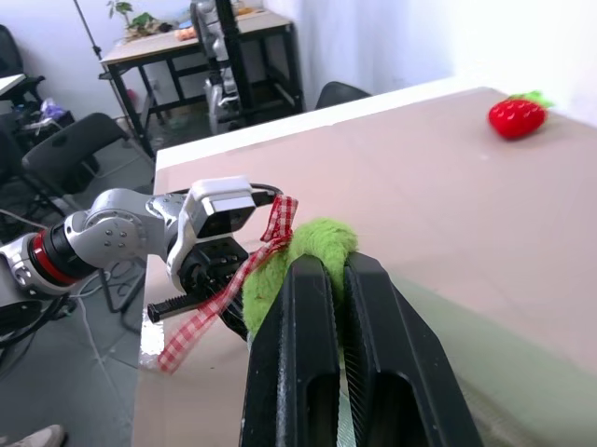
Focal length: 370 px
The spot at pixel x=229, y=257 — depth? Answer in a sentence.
Its depth is about 28.5 cm.
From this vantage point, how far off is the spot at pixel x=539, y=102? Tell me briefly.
About 59.7 cm from the camera.
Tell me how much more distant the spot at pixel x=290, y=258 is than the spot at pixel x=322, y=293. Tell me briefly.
Estimated 4.0 cm.
